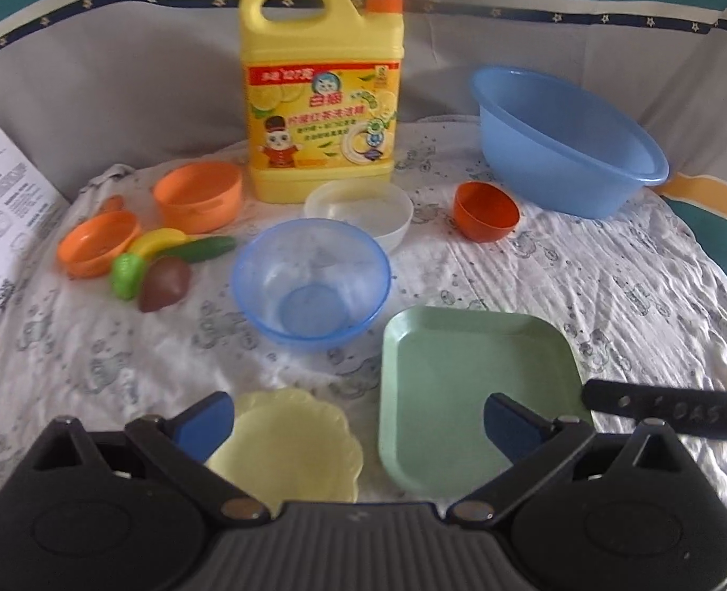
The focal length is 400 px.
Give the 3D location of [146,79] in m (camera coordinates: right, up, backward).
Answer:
(-0.279, 0.282, -0.396)

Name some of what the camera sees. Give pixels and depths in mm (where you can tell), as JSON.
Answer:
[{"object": "yellow detergent jug", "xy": [322, 93], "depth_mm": 317}, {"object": "pale yellow scalloped dish", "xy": [290, 448], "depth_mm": 210}, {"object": "small dark orange bowl", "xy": [486, 218]}, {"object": "big blue basin", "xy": [565, 136], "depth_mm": 504}, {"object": "green square plate", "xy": [475, 389], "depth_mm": 248}, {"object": "white bowl", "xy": [361, 212], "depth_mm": 380}]

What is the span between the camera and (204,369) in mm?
248

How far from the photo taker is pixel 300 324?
0.281 meters

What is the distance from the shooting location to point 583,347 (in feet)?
0.909

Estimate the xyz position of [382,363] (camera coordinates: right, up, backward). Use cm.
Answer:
(1.2, -4.3, -24.8)

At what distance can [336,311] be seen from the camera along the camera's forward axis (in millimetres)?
290

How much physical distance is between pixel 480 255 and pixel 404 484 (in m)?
0.221

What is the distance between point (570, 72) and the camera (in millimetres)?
463

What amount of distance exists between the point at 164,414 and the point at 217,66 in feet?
1.350

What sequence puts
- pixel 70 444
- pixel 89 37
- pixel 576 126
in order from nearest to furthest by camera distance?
pixel 70 444
pixel 89 37
pixel 576 126

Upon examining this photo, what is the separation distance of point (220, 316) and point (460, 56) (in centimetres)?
46.3

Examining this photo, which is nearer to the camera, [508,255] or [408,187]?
[508,255]

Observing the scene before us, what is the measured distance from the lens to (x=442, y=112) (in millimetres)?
495

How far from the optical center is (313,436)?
8.34 inches

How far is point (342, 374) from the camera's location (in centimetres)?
25.2

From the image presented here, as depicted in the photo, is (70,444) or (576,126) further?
(576,126)

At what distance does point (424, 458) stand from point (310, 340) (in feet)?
0.318
